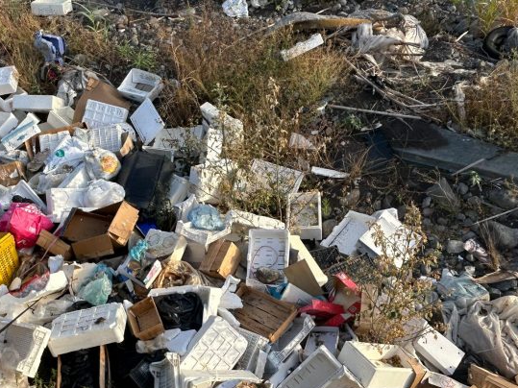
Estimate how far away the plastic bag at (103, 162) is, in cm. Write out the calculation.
Edge pixels: (85, 163), (120, 163)
Actual size ~ 26.8 cm
Apparent size = 120 - 85 = 35 px
Focal length ~ 620 px
Distance = focal length * actual size / apparent size = 620 * 26.8 / 35 = 474.7 cm
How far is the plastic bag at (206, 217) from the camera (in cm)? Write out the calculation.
Edge pixels: (187, 218), (224, 218)
Actual size ~ 25.6 cm
Apparent size = 224 - 187 = 37 px
Distance = focal length * actual size / apparent size = 620 * 25.6 / 37 = 429.0 cm
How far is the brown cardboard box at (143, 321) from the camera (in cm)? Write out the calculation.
Edge pixels: (138, 301), (152, 339)
Actual size ~ 24.2 cm
Apparent size = sqrt((152 - 138)**2 + (339 - 301)**2) = 40 px
Distance = focal length * actual size / apparent size = 620 * 24.2 / 40 = 375.1 cm
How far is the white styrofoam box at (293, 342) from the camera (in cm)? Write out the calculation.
Edge pixels: (311, 316), (271, 361)
Actual size ~ 37.0 cm
Apparent size = sqrt((311 - 271)**2 + (361 - 316)**2) = 60 px
Distance = focal length * actual size / apparent size = 620 * 37.0 / 60 = 382.3 cm
